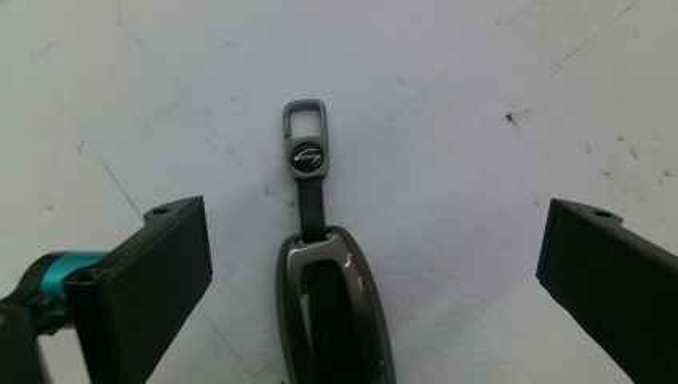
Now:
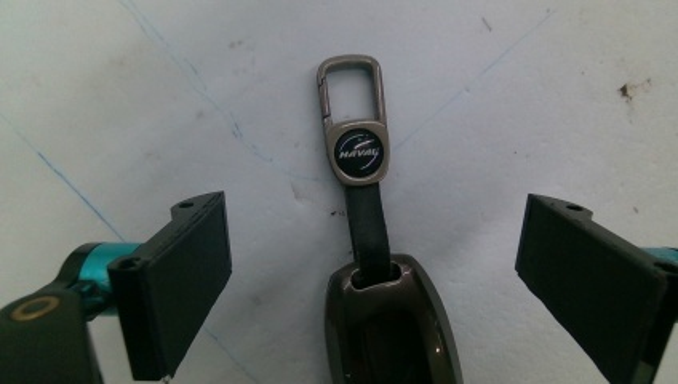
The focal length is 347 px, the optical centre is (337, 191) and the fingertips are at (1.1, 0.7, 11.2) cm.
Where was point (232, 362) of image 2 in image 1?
[207, 320]
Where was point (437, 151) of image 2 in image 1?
[369, 160]
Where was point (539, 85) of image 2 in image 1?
[443, 116]
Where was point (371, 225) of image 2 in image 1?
[313, 205]
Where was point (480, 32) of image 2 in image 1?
[397, 85]
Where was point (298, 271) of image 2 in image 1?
[263, 246]
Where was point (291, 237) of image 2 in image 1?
[260, 222]
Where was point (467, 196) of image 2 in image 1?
[393, 192]
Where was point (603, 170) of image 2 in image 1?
[503, 172]
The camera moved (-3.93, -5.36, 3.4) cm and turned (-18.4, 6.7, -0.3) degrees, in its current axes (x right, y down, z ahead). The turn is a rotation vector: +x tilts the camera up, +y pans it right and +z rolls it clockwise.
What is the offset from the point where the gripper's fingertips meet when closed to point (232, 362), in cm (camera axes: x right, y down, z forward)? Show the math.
Match in image 1: (207, 320)
Lens distortion: small
With the camera's turn undone = (207, 320) rotated by (18.4, -6.7, 0.3) degrees = (168, 206)
Shift in y = 206 - 362 = -156 px
Pixels from centre = 206 - 191 = 15 px
Depth = (focal length × move down - pixels from centre × move ahead) / shift = (347 × (-5.36) - 15 × 3.4) / (-156) = (-1859.92 - 51) / (-156) = -1910.92 / (-156) = 12.2 cm
Right of the camera = (x - centre x) × depth / focal length = (232 - 337) × 12.2 / 347 = -3.7 cm
Down from the camera = (y - centre y) × depth / focal length = (362 - 191) × 12.2 / 347 = 6.0 cm
From the fingertips = (right, down, depth) - fingertips = (-3.7, 6.0, 12.2) - (1.1, 0.7, 11.2) = (-4.8, 5.3, 1.0) cm
Between the fingers? no
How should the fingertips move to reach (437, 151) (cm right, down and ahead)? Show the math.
Match in image 1: (369, 160)
Lens distortion: small
With the camera's turn undone = (369, 160) rotated by (18.4, -6.7, 0.3) degrees = (329, 40)
Shift in y = 40 - 151 = -111 px
Pixels from centre = 40 - 191 = -151 px
Depth = (focal length × move down - pixels from centre × move ahead) / shift = (347 × (-5.36) - (-151) × 3.4) / (-111) = (-1859.92 - (-513.4)) / (-111) = -1346.52 / (-111) = 12.1 cm
Right of the camera = (x - centre x) × depth / focal length = (437 - 337) × 12.1 / 347 = 3.5 cm
Down from the camera = (y - centre y) × depth / focal length = (151 - 191) × 12.1 / 347 = -1.4 cm
From the fingertips = (right, down, depth) - fingertips = (3.5, -1.4, 12.1) - (1.1, 0.7, 11.2) = (2.4, -2.1, 0.9) cm
Between the fingers? no
